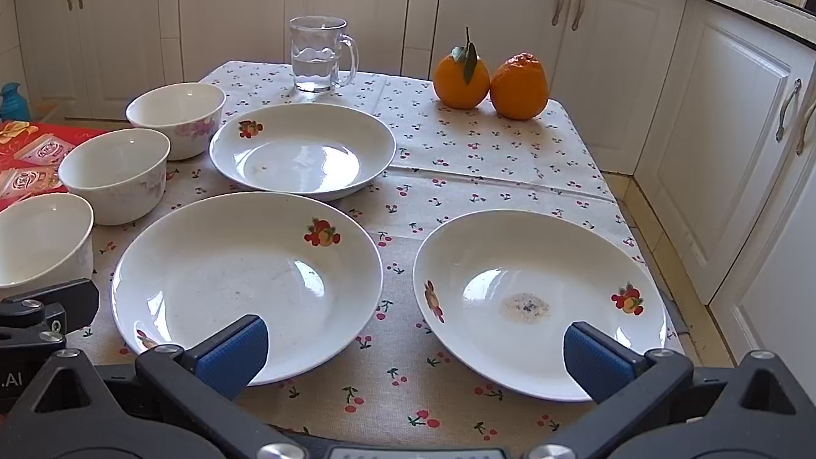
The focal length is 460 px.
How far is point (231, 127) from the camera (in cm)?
44.3
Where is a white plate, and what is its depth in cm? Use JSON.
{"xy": [221, 259], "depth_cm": 31.7}
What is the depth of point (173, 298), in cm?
27.8
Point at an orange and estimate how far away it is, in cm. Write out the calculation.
Pixel: (520, 91)
Opposite edges: (511, 58), (525, 119)
Apparent size = √((525 − 511)² + (119 − 58)²) = 63 px
Physical size ≈ 8.5 cm
Depth = focal length × physical size ÷ apparent size = 460 × 8.5 ÷ 63 = 62.1 cm
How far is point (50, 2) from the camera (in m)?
1.171
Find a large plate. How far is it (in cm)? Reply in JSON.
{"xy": [317, 150], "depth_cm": 47.2}
